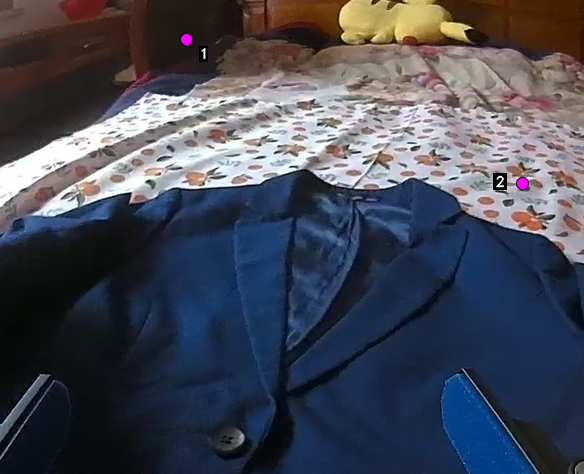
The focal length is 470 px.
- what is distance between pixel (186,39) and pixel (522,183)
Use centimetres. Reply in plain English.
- The actual distance between pixel (186,39) and pixel (522,183) is close to 120.6 centimetres.
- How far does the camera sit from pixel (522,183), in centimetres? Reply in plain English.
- Pixel (522,183) is at a depth of 56.3 centimetres.
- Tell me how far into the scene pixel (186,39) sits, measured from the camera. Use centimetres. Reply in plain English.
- Pixel (186,39) sits 140.4 centimetres from the camera.
